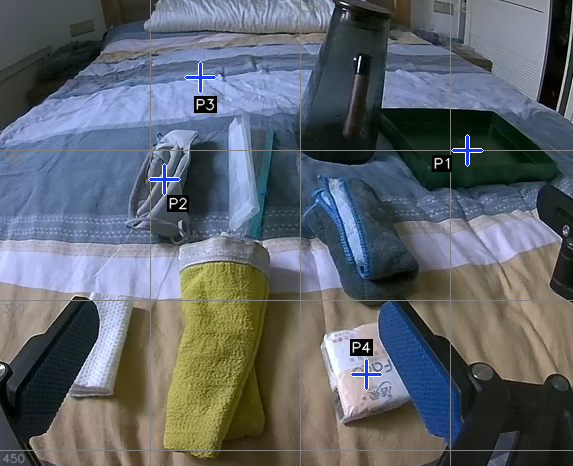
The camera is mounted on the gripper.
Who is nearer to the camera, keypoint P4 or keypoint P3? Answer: keypoint P4
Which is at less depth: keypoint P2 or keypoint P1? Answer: keypoint P2
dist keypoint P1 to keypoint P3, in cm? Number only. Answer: 71.4
